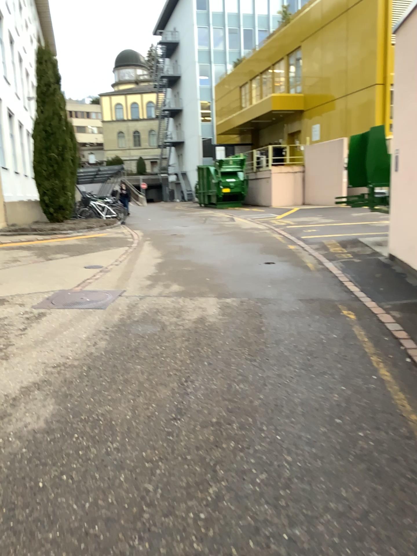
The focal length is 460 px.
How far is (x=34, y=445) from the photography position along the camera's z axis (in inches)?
96.3

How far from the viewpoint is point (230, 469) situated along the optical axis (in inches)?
87.8

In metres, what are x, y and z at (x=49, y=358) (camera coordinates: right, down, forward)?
(-1.24, 0.68, 3.59)

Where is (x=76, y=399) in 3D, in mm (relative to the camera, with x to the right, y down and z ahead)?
(-842, 817, 2926)

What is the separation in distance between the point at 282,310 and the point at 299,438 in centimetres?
232

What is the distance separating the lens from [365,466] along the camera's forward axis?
7.37ft

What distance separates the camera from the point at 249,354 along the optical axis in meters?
3.65

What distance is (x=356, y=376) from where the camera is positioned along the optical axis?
324cm

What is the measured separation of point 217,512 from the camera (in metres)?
1.95

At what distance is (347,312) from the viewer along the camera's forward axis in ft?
15.1

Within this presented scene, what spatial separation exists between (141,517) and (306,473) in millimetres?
805

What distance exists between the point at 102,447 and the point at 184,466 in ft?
1.55

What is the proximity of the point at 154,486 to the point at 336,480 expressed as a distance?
85cm

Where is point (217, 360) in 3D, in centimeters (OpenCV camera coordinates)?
(7, 68, 353)

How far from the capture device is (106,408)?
2.81 meters

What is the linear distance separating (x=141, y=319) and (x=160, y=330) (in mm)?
384

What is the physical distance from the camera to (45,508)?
198 cm

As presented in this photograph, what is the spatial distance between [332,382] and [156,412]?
1233 millimetres
